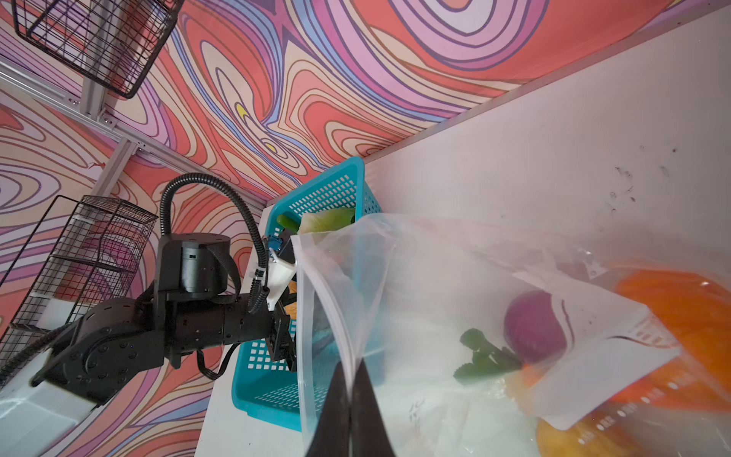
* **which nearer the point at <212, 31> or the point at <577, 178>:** point at <577, 178>
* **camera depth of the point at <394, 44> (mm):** 393
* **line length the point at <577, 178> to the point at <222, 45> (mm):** 559
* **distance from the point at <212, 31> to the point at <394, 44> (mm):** 301
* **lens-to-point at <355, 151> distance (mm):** 604
